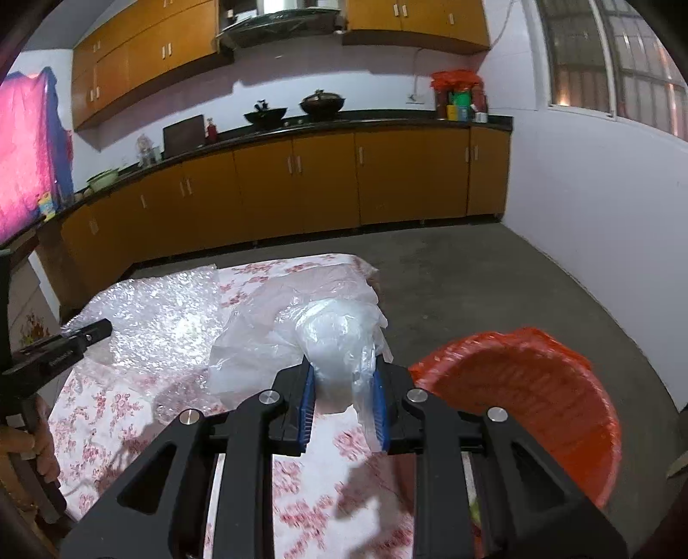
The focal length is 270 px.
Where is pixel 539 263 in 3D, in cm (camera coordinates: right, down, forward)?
(121.5, -10.4, 131.3)

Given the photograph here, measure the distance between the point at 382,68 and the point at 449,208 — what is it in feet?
4.161

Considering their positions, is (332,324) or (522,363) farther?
(522,363)

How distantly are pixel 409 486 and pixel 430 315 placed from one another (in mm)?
962

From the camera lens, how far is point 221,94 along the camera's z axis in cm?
157.4

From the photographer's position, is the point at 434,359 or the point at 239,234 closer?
the point at 434,359

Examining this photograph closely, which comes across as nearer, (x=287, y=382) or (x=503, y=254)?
(x=287, y=382)

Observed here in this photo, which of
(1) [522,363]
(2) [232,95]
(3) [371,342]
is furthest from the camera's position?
(2) [232,95]

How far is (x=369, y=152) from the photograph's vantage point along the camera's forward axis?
149.2 cm

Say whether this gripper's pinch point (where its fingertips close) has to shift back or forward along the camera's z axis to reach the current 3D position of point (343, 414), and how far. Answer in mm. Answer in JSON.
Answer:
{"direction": "forward", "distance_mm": 114}

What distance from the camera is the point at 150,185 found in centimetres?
139.6

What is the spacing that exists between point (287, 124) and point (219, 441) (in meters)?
1.823

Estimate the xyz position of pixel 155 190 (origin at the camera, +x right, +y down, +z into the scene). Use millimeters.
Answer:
(-1309, -625, 1422)

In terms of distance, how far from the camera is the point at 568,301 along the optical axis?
1.001 m

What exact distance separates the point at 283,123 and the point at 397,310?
1.466 meters

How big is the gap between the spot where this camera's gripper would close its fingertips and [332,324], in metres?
0.025

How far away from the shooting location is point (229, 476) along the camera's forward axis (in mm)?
43

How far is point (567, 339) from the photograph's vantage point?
81.0 cm

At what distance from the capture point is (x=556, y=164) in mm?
1101

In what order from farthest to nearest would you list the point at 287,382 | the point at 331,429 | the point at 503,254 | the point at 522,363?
the point at 503,254 → the point at 522,363 → the point at 331,429 → the point at 287,382

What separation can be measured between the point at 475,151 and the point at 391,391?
1.918 meters

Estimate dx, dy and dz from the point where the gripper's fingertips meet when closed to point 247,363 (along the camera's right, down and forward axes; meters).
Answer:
(-0.047, 0.003, -0.013)

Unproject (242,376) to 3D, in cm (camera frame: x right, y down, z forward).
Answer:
(-4.9, 4.6, 11.4)

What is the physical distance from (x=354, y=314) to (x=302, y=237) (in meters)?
1.741

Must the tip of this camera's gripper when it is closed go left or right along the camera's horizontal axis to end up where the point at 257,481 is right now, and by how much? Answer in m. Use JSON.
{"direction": "left", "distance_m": 0.020}

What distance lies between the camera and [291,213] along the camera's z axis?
1663 millimetres

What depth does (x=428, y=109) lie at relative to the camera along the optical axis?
5.908 ft
